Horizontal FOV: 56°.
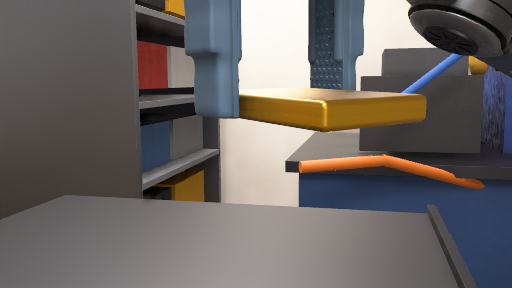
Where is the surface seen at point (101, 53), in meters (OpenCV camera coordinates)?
(-0.638, -0.374, 1.986)

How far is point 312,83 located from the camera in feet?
0.889

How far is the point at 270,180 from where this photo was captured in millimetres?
3242

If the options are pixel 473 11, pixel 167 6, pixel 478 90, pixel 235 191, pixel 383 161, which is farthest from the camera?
pixel 235 191

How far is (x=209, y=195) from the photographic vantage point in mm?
3152

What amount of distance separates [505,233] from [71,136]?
6.008ft

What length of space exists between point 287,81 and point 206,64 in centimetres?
294.0

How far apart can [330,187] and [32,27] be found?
1.437 metres

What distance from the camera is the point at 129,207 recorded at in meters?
1.213

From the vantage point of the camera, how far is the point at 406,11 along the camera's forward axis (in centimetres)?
290.9

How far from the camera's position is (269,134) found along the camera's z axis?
320.2 centimetres

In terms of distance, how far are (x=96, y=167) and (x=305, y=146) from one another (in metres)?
1.017

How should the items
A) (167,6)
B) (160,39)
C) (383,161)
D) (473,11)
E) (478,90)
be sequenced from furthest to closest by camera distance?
(160,39) → (167,6) → (478,90) → (383,161) → (473,11)

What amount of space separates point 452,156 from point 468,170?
0.238m

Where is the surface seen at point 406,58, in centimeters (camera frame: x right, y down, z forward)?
(66.1, -37.6, 211.3)

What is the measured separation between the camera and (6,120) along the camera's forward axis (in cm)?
213.3

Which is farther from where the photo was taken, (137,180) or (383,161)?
(137,180)

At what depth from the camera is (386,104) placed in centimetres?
19.1

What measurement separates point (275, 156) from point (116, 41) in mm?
1517

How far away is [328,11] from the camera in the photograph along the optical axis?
0.834 ft

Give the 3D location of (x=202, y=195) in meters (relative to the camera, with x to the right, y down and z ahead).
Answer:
(-0.343, 0.330, 3.084)

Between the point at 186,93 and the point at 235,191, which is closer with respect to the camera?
the point at 186,93

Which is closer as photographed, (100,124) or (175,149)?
(100,124)
